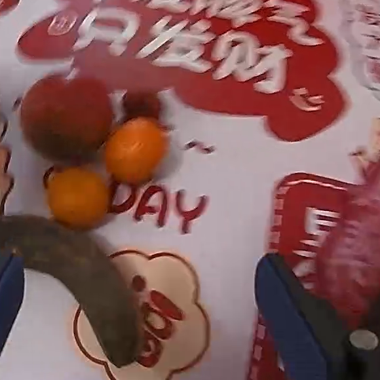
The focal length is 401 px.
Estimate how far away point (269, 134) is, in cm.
30.9
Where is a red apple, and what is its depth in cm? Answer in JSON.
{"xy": [65, 118], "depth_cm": 25.1}
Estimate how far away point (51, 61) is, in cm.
35.8
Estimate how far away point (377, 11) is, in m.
0.436
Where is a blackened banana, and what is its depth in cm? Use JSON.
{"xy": [65, 265], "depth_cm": 21.8}
